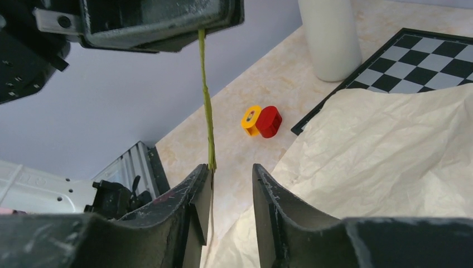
- Keeping the paper at x=376, y=160 where it is, which way must the red block at x=270, y=119 be moved to reach it, right or left?
- right
- Is a gripper opening of 60 millimeters too small to fit around the red block at x=270, y=119? Return a boolean.
- false
- Is the red block at x=270, y=119 supposed to come closer to the camera or go farther from the camera to get to the paper at x=376, y=160?
- closer
- Which way does the red block at x=270, y=119 have to go in the picture to reach the white vase? Up or down?
- up
- Seen from the wrist camera, is moving the yellow block at x=251, y=114 toward the white vase a move to the right or to the left?
- right
